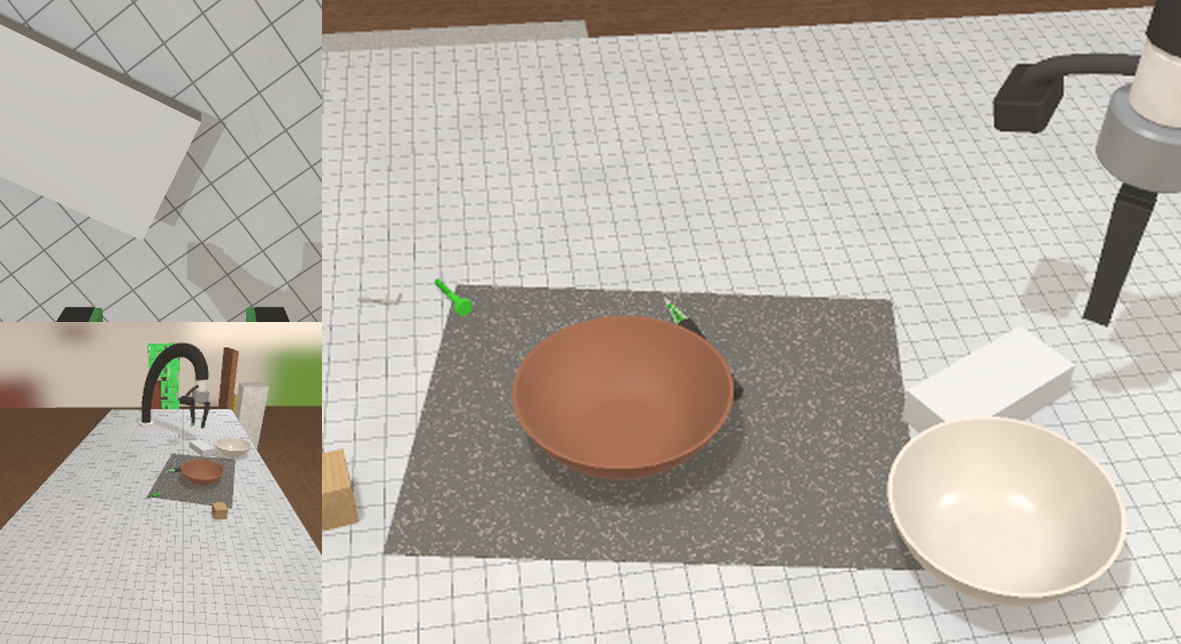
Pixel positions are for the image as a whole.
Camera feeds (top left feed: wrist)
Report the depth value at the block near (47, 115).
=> Maybe 189 mm.
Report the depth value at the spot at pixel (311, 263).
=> Maybe 226 mm.
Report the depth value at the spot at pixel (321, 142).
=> Maybe 212 mm.
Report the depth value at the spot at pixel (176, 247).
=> Maybe 230 mm.
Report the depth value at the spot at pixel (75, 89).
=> Maybe 185 mm.
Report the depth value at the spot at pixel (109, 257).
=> Maybe 234 mm.
